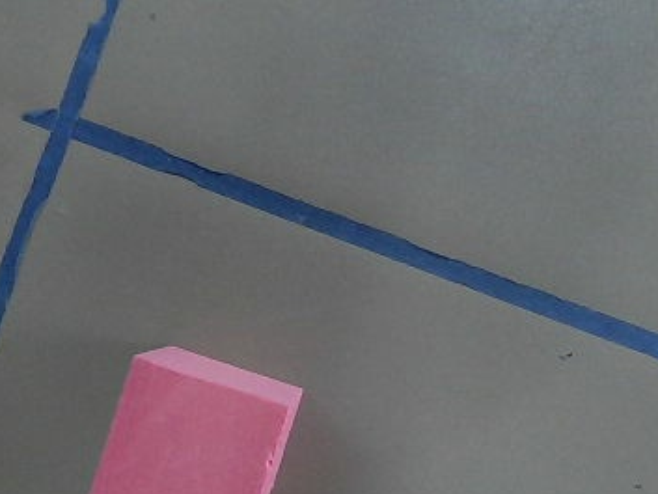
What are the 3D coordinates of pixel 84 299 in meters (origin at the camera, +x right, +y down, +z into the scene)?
(-0.108, 0.023, 0.383)

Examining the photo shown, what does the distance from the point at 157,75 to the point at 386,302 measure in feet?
0.463

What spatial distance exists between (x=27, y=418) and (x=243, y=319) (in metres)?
0.106

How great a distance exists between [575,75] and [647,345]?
0.394 feet

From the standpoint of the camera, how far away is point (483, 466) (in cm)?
36.7

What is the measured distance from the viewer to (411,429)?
0.370m

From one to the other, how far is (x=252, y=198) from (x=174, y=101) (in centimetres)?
5.4

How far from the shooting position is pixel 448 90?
37.8 centimetres

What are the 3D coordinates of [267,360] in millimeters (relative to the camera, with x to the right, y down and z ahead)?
(-27, 50, 376)

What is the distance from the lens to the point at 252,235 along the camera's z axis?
0.380m

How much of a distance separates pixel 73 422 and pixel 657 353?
257 mm

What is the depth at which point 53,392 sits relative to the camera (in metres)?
0.381

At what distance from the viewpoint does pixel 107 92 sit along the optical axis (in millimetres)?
387

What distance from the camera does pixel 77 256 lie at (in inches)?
15.12

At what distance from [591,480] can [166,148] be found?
235 millimetres

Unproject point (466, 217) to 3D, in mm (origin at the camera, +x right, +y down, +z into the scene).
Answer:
(60, -13, 374)

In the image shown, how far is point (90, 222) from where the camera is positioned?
1.261 ft

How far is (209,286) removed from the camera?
379mm
